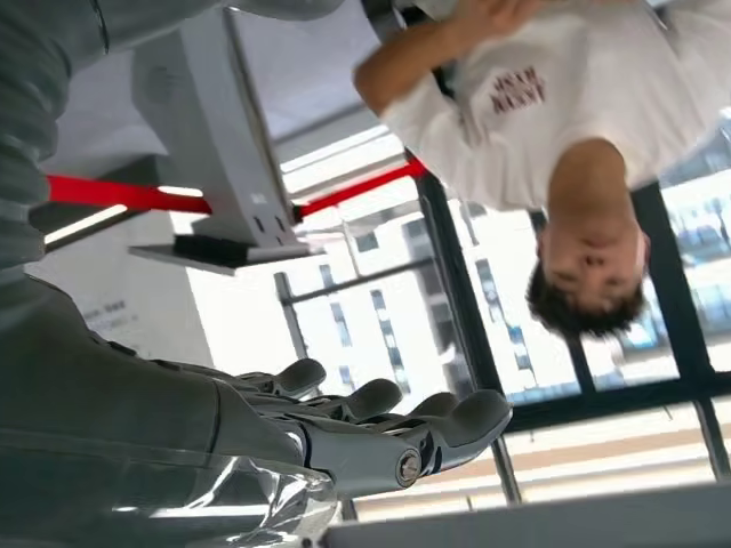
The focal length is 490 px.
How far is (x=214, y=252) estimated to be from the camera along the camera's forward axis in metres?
1.175

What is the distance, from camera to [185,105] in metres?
1.249

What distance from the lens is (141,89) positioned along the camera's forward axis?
4.179ft

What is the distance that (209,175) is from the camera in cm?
127.4

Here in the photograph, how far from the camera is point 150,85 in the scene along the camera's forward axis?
126.2cm

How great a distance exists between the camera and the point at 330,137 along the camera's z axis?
401.2cm

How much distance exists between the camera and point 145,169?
9.299 feet

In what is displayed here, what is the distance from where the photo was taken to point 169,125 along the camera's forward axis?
1277mm

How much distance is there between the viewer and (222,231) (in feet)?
4.102
